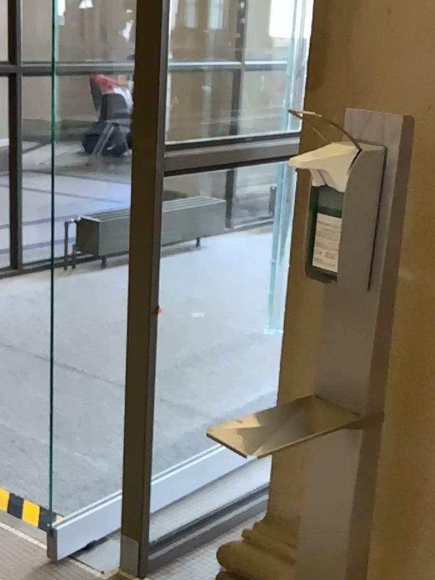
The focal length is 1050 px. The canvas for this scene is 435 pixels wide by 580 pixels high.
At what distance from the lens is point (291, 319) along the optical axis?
214 cm

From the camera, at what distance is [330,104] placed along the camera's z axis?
2298 millimetres

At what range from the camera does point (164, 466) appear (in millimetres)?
3548

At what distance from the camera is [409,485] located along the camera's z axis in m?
2.06

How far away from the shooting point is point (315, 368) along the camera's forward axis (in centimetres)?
193

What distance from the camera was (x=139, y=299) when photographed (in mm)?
2645

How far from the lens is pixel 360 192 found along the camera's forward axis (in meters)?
1.74

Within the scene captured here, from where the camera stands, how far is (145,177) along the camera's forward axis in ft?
8.40

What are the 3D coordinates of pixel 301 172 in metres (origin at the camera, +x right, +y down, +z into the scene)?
(0.14, -0.20, 1.79)

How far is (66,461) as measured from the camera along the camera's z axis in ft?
11.7
